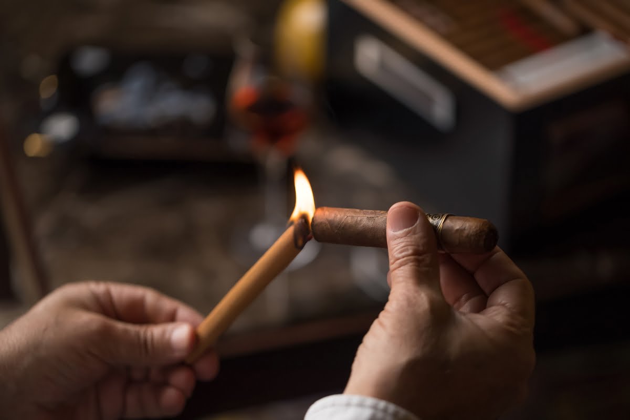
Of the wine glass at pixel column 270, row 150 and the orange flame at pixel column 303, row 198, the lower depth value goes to the orange flame.
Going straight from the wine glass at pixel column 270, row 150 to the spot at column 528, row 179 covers 219 millimetres.
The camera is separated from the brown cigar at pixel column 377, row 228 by 472 millimetres.
